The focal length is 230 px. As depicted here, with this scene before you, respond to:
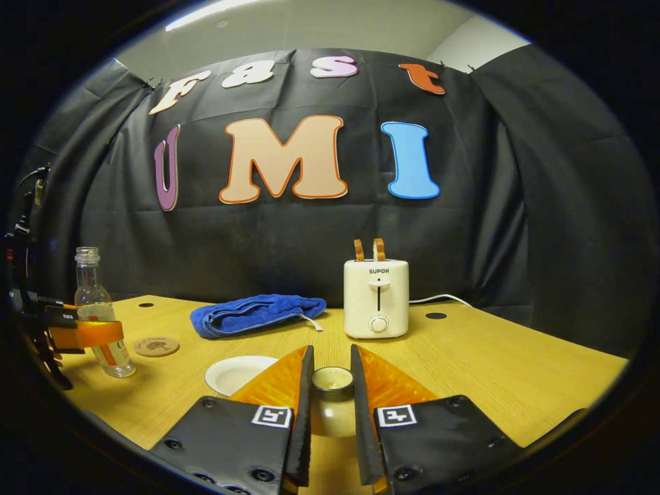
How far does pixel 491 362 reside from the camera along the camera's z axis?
0.23m

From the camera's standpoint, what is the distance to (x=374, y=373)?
3.88 inches

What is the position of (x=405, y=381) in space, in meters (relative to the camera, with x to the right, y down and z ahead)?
(0.037, 0.075, 0.085)

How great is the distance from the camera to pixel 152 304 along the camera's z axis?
56.5 cm

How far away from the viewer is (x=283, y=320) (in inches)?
19.54

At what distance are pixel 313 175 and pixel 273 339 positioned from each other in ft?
1.75

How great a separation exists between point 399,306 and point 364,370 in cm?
32.2

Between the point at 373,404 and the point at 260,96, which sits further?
the point at 260,96

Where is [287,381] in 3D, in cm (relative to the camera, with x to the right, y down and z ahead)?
(-2.2, 7.6, 9.0)

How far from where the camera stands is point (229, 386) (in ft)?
0.51

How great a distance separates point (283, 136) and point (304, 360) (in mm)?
751

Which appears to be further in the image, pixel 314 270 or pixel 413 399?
pixel 314 270

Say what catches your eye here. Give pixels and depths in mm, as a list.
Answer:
- small cream teacup lid (332,405): 86 mm

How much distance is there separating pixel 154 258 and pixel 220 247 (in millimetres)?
316

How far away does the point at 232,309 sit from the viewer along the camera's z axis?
462 millimetres

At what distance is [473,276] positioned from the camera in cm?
62.2

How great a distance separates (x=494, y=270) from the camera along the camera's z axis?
59.0 cm
